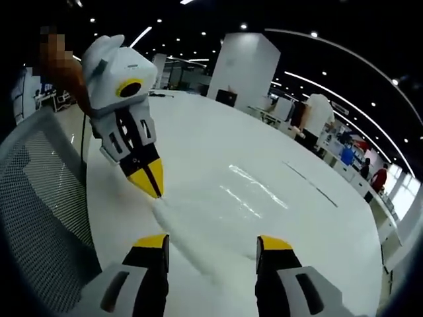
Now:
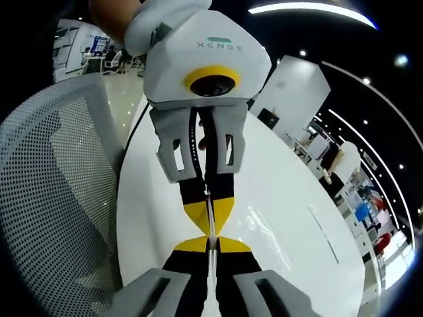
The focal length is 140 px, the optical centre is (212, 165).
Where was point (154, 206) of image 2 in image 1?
[120, 199]
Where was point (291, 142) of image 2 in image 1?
[256, 112]
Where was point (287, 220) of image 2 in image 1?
[261, 178]
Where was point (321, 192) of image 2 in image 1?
[296, 146]
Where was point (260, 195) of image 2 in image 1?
[224, 162]
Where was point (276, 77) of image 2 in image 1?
[224, 57]
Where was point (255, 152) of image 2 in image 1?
[212, 127]
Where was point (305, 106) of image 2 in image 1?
[259, 75]
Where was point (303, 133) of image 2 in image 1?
[265, 100]
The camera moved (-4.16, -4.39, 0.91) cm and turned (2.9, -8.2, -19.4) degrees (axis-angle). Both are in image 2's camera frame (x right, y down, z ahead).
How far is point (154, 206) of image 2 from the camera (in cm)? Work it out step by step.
Match in image 1: (120, 199)
Lens distortion: too large to triangulate
Estimated depth ≈ 18.4 cm
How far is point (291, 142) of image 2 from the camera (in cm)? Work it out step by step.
Match in image 1: (256, 112)
Lens distortion: too large to triangulate
Estimated depth ≈ 186.4 cm
